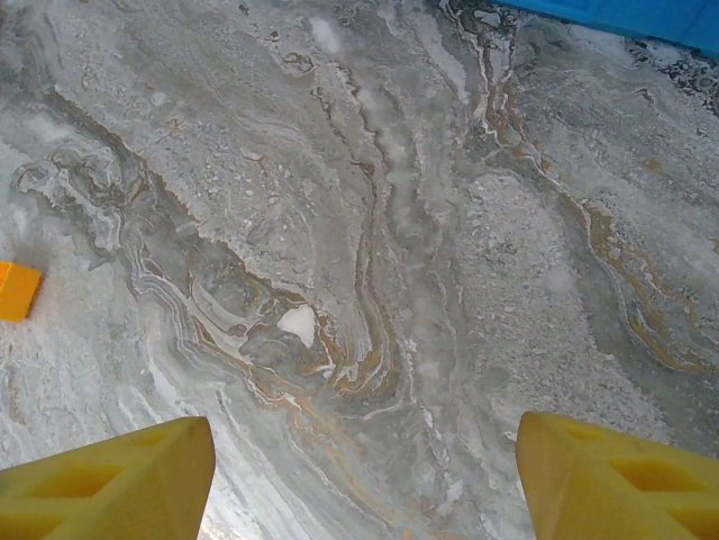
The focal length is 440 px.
[request] Could you estimate how far pixel (49, 62) is from the camera, in inches?
[reply] 12.2
[request] Could you estimate how far pixel (352, 95) is from the camera, in inches?
[reply] 10.0
[request] Could you estimate how far pixel (326, 385) is from the camera, in inches?
[reply] 8.4
[request] Could you estimate how far pixel (595, 242) is from the camera, in inches?
[reply] 8.1
[request] Could you estimate how far pixel (461, 330) is from the camera, in inches?
[reply] 8.2
[request] Could you estimate how far pixel (192, 124) is from the camera, in inches?
[reply] 10.7
